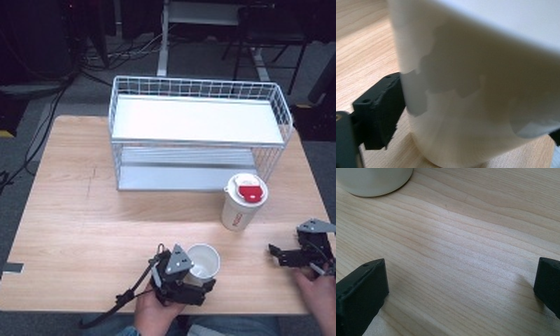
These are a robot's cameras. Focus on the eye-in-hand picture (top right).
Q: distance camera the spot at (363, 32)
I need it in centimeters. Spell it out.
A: seventeen centimetres
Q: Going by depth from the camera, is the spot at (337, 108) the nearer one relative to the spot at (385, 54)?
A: yep
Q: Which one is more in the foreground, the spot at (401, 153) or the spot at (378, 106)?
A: the spot at (378, 106)
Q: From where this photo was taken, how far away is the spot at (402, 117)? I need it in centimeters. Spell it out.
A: eleven centimetres
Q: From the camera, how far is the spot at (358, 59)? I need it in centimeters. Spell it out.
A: fourteen centimetres
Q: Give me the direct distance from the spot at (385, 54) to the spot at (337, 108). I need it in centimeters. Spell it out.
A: six centimetres
